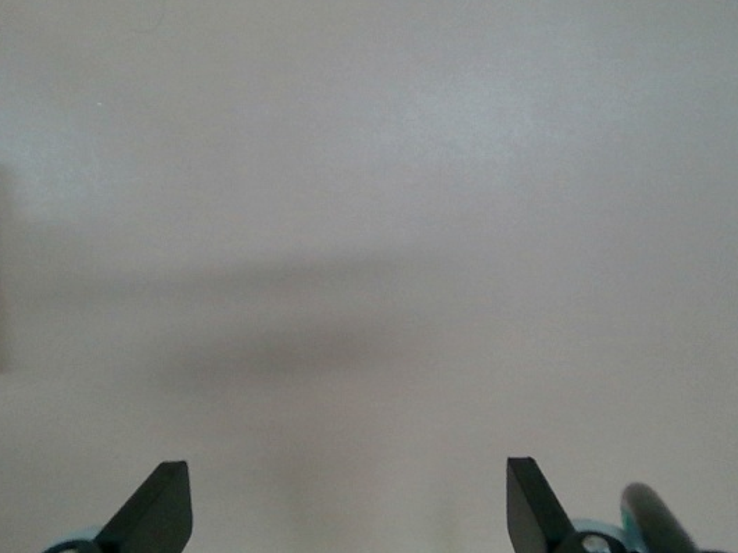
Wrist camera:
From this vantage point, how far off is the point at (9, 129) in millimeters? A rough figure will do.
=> about 625mm
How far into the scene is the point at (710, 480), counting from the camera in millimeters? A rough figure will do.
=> about 652mm
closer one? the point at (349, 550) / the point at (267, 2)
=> the point at (267, 2)
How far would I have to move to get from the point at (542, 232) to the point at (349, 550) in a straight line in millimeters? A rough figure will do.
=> about 474mm
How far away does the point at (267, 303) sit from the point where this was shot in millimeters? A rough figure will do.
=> about 645mm
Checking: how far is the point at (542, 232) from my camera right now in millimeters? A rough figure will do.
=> about 610mm
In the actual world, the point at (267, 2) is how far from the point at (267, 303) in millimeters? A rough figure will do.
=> about 337mm
